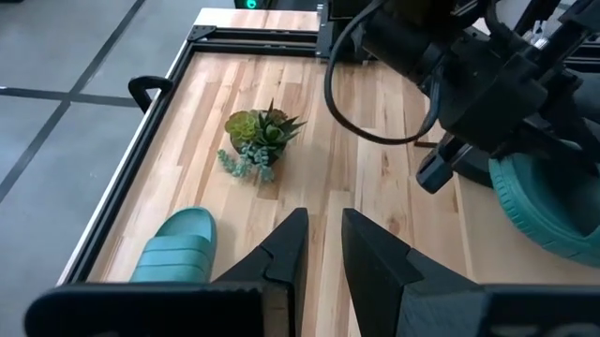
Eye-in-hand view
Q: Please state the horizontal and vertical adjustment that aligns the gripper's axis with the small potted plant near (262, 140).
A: Left: 7.6 centimetres / down: 7.0 centimetres
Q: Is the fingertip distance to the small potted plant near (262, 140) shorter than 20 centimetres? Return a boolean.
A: False
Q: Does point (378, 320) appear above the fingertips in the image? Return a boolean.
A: False
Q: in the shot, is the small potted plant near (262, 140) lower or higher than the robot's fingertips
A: Higher
